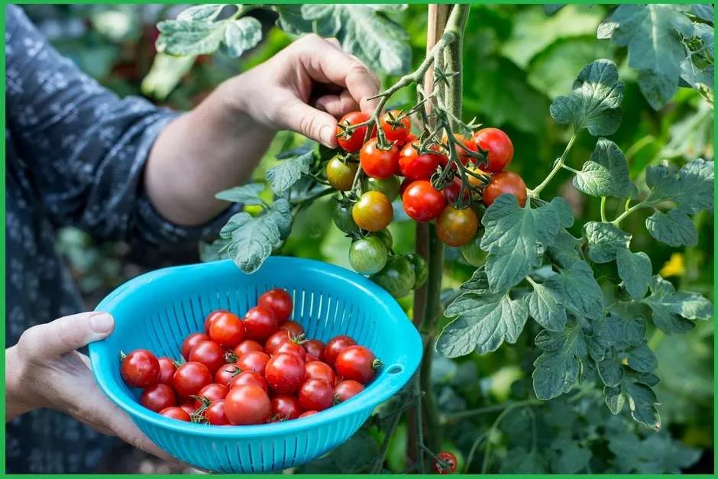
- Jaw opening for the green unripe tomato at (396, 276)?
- 3.2 centimeters
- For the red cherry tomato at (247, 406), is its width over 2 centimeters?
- yes
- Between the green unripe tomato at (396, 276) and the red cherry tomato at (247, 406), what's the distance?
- 14.3 centimeters
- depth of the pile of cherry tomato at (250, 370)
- 85.1 centimeters
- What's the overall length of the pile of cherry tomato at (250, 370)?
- 19.3 centimeters
